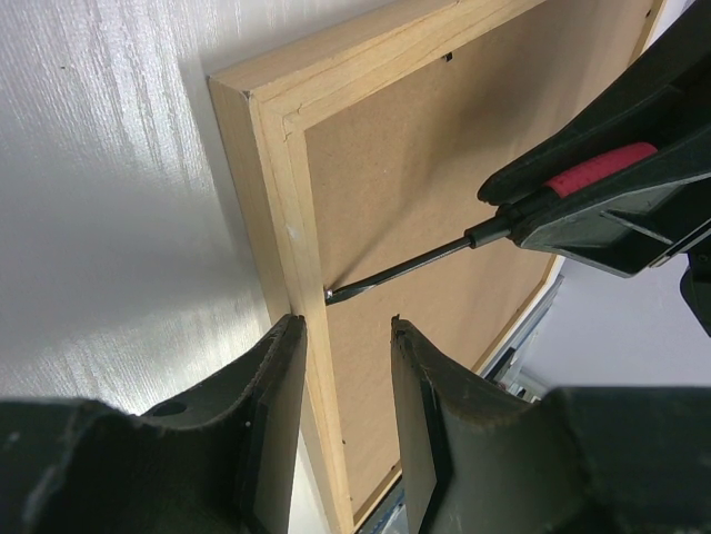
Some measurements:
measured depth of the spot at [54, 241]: 9.0cm
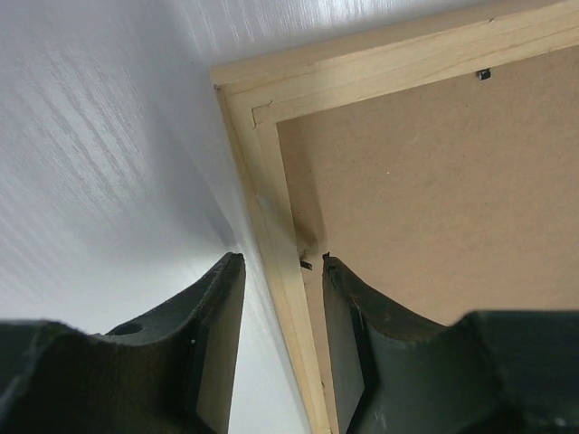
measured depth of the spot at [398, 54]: 9.9cm
